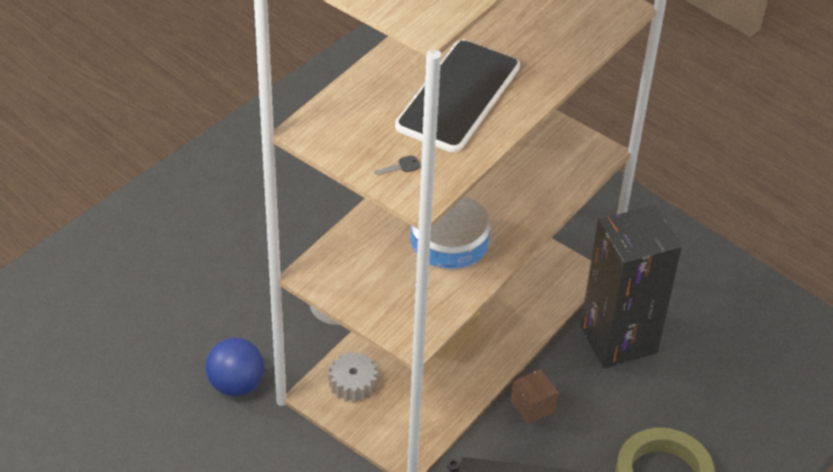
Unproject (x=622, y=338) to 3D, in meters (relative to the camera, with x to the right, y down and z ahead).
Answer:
(0.239, 0.119, 1.899)

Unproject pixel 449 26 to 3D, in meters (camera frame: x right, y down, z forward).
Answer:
(0.027, -0.174, 1.358)

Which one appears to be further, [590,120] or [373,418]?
[590,120]

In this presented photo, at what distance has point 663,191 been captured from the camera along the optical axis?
134.13 inches

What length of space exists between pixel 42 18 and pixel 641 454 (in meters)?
2.284

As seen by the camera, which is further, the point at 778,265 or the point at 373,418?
the point at 778,265

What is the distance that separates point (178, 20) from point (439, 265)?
2.131 m

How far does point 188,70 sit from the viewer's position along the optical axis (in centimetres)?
360.9

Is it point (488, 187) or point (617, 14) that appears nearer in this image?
point (617, 14)

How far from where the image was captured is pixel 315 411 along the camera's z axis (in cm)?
187.1

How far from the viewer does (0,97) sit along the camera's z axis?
353.2 cm

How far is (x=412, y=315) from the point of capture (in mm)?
1697

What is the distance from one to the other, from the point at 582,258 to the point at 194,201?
497 mm

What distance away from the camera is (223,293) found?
1.992 m

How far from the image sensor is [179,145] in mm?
3454

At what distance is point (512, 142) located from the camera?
1570mm

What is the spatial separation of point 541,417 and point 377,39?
2.221ft

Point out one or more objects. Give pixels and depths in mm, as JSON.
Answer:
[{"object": "can", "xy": [458, 236], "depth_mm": 1725}, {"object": "ball", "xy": [235, 367], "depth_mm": 1843}]
